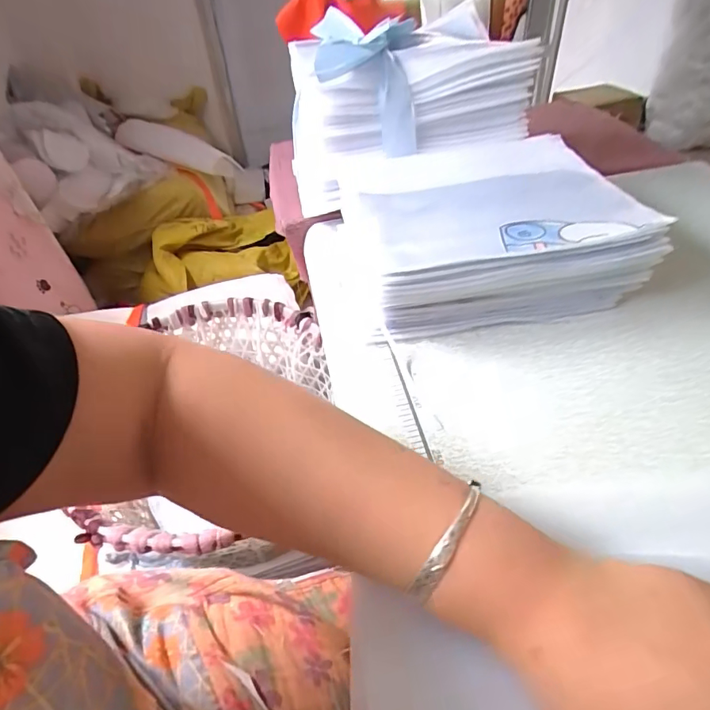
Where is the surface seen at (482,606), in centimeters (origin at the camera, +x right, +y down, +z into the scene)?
(5.4, 10.8, 20.7)

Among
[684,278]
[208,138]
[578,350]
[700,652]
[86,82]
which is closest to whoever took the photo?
[700,652]

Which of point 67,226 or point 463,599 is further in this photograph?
point 67,226

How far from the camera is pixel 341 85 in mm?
483

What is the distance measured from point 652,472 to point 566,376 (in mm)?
91

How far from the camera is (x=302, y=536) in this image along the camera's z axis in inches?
9.32

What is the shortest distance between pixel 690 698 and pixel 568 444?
164 mm

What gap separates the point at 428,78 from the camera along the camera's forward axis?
0.490 metres

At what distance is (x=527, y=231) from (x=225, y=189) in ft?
6.972

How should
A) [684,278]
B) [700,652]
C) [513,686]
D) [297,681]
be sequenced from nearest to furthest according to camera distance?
1. [700,652]
2. [513,686]
3. [297,681]
4. [684,278]

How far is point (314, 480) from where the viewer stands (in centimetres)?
23.2

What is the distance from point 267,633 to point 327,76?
0.503 m

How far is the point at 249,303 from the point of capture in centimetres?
83.5

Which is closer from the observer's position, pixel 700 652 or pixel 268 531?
pixel 700 652

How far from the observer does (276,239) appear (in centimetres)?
163.4

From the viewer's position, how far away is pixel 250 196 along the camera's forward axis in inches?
92.41

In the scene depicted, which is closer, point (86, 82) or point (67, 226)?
point (67, 226)

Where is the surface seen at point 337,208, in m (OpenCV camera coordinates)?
(-0.021, -0.171, 0.564)

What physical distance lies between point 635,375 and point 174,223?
1565mm

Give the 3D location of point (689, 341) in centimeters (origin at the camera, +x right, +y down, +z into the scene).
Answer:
(27.2, -1.1, 39.4)

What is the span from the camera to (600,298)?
42.0 centimetres

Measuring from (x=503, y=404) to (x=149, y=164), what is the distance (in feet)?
5.481

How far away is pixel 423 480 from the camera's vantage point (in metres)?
0.234
